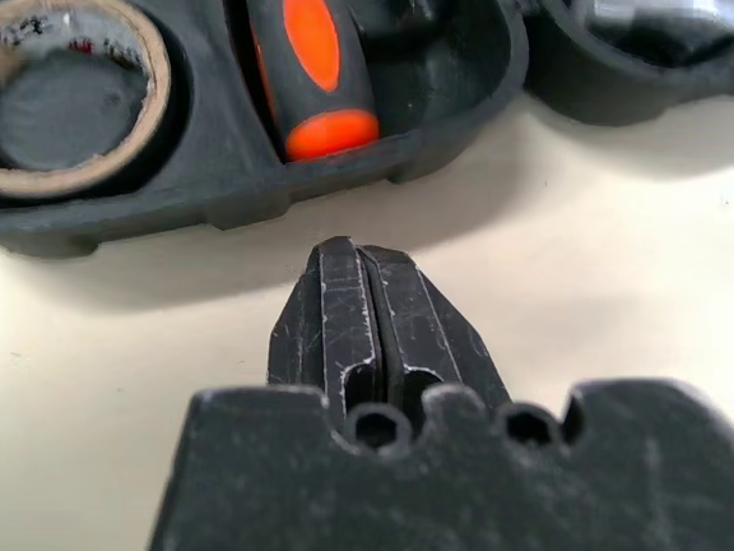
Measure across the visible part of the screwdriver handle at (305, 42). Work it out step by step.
Actual span ≈ 2.5 cm
Opposite edges: (257, 54), (356, 30)
Span in pixels = √((356 - 257)² + (54 - 30)²) = 102 px
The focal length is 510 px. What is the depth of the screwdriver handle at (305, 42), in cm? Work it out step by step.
Depth = focal length · actual span / span in pixels = 510 · 2.5 / 102 = 12.5 cm
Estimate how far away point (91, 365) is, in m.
0.116
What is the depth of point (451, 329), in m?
0.068
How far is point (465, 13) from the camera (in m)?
0.129
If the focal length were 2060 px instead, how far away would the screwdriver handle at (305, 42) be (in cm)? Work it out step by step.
Depth = focal length · actual span / span in pixels = 2060 · 2.5 / 102 = 50.5 cm
